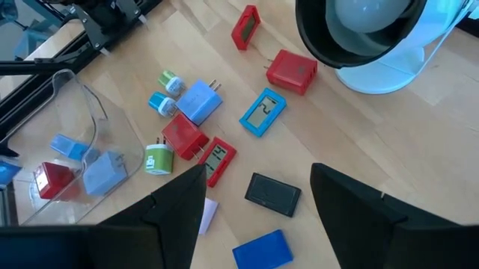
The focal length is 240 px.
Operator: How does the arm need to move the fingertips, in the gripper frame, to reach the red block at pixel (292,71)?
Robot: 6.2 centimetres to the right / 1.9 centimetres up / 24.3 centimetres forward.
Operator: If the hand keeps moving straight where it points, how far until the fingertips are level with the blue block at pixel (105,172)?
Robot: 22.7 centimetres.
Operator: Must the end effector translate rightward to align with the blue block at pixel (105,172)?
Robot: Nope.
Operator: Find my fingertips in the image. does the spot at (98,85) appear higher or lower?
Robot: Higher.
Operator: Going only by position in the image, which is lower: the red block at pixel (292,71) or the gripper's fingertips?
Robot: The gripper's fingertips.
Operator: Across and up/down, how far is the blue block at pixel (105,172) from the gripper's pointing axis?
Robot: 21.3 centimetres to the left / 13.0 centimetres down.
